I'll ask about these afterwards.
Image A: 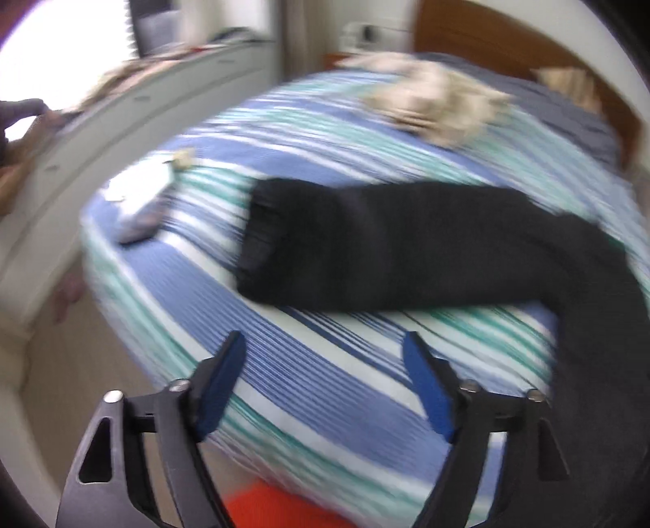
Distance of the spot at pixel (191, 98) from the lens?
approx. 1.081 meters
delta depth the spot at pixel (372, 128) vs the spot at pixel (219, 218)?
approx. 0.111 meters
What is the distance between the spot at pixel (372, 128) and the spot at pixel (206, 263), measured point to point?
approx. 0.325 meters
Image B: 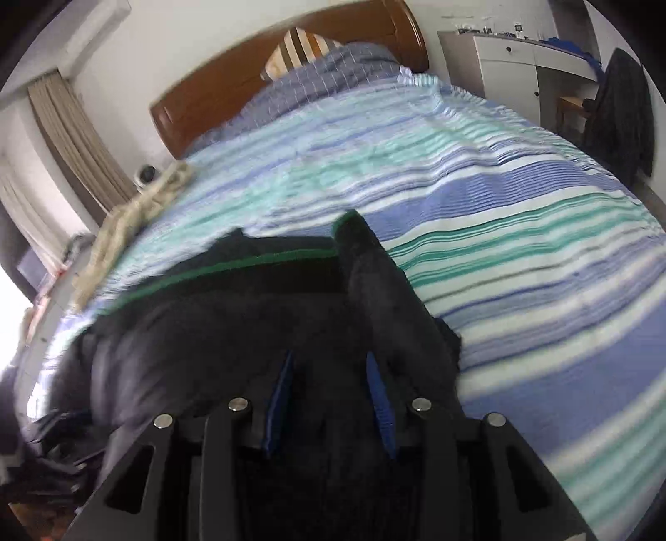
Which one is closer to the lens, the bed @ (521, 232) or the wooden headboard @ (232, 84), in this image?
the bed
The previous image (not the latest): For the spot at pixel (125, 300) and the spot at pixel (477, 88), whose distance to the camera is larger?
the spot at pixel (477, 88)
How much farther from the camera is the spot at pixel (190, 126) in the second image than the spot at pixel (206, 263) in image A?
1.027 meters
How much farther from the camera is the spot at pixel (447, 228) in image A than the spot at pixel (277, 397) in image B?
0.143 meters
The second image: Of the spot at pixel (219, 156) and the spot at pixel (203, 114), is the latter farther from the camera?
yep
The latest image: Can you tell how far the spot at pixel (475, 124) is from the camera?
approx. 0.257 meters
